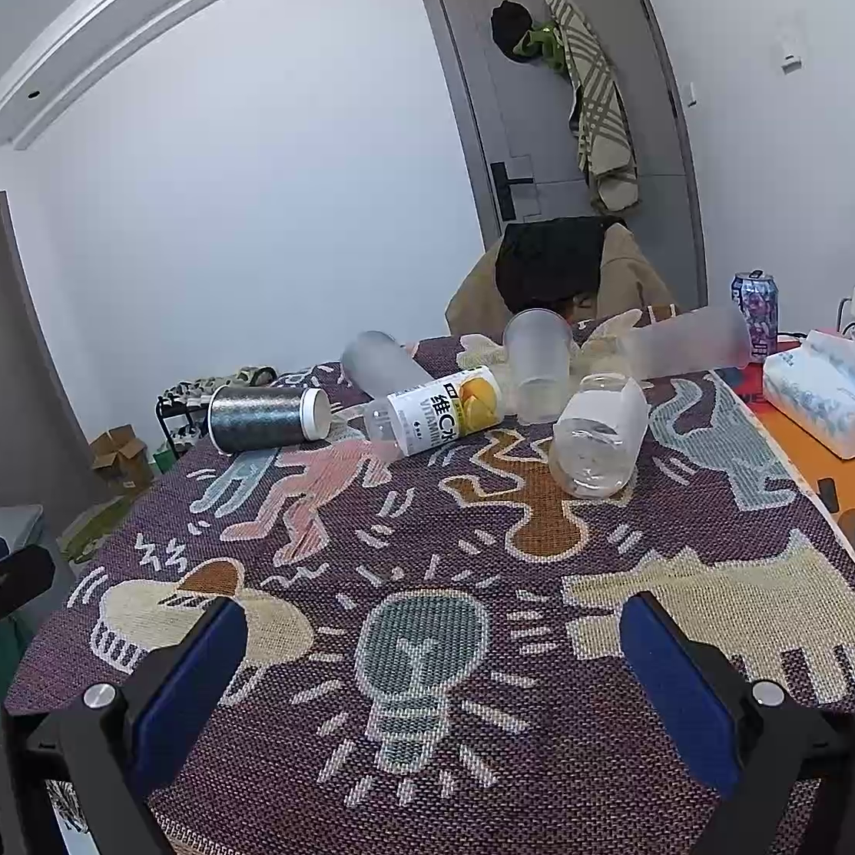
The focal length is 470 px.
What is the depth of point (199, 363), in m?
2.086
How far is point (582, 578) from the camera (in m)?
0.276
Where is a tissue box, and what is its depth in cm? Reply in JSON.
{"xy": [822, 383], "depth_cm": 31.6}
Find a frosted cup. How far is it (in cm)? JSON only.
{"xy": [536, 335], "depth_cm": 51.8}
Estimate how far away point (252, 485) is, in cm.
49.2
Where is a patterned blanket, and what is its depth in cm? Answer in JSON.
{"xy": [433, 740], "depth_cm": 20.6}
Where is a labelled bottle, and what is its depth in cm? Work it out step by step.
Pixel: (451, 408)
Endpoints: (368, 436), (499, 392)
Apparent span = sqrt((499 - 368)^2 + (436 - 392)^2) = 138 px
Actual span: about 13.3 cm
Distance from the camera = focal length * actual span / apparent span = 470 * 13.3 / 138 = 45.3 cm
